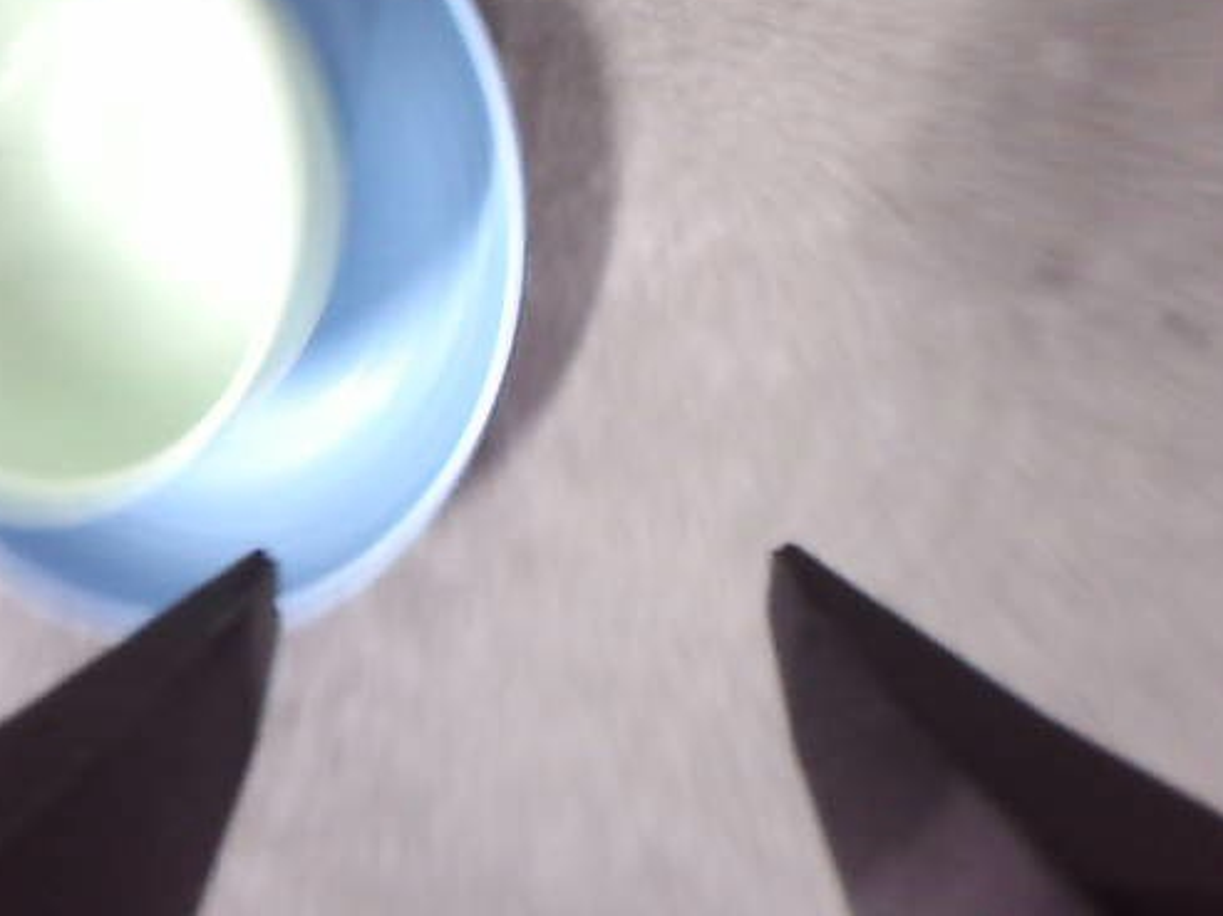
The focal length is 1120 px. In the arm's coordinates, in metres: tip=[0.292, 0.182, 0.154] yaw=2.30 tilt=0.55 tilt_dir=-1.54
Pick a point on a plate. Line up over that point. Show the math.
Plate: pixel (427, 296)
Where the gripper would land: (769, 446)
Gap right in the picture ≈ -0.076 m
Gap up in the picture ≈ 0.030 m
Picture right, in the arm's axes = (cos(yaw), sin(yaw)) = (cos(2.30), sin(2.30)) = (-0.666, 0.746)
Picture up, in the arm's axes = (-sin(yaw), cos(yaw)) = (-0.746, -0.666)
Move = gap right × picture right + gap up × picture up = -0.076 × (-0.666, 0.746) + 0.030 × (-0.746, -0.666) = (0.028, -0.077) m
Target = tip + move = (0.292, 0.182) + (0.028, -0.077) = (0.320, 0.105) m
Length of the move = √(0.028² + (-0.077)²) = 0.082 m
Lined up before moving (within 0.02 m)? 0.082 ≥ 0.02, so no
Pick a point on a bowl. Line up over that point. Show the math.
Bowl: pixel (40, 160)
Where the gripper would land: (769, 446)
Gap right in the picture ≈ -0.177 m
Gap up in the picture ≈ 0.063 m
Picture right, in the arm's axes = (cos(yaw), sin(yaw)) = (cos(2.30), sin(2.30)) = (-0.666, 0.746)
Picture up, in the arm's axes = (-sin(yaw), cos(yaw)) = (-0.746, -0.666)
Move = gap right × picture right + gap up × picture up = -0.177 × (-0.666, 0.746) + 0.063 × (-0.746, -0.666) = (0.071, -0.174) m
Target = tip + move = (0.292, 0.182) + (0.071, -0.174) = (0.363, 0.008) m
Length of the move = √(0.071² + (-0.174)²) = 0.188 m
Lined up before moving (within 0.02 m)? 0.188 ≥ 0.02, so no
